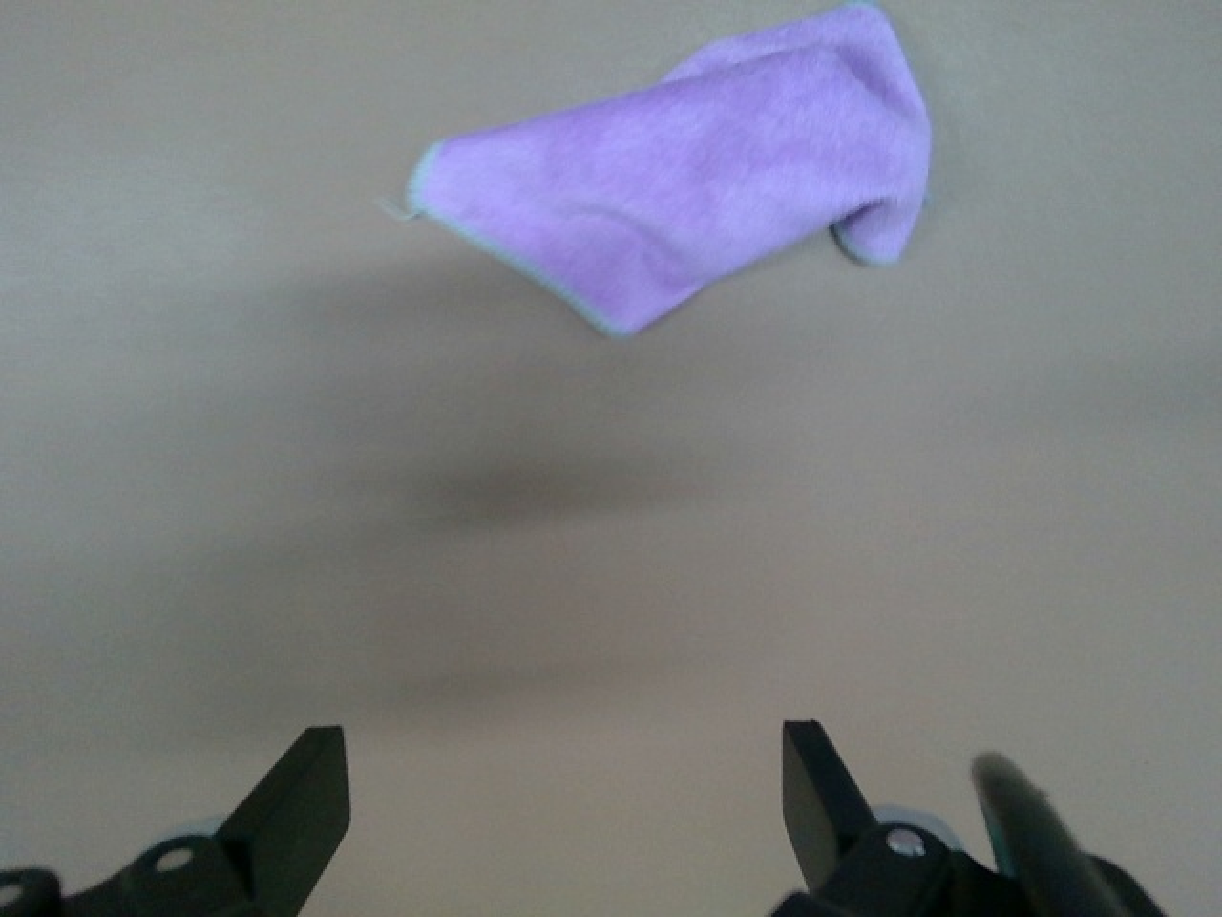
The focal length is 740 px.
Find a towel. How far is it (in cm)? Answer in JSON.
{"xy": [783, 134], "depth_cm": 32.0}
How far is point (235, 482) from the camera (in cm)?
41.6
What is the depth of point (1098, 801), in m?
0.457
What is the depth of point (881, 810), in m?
0.461
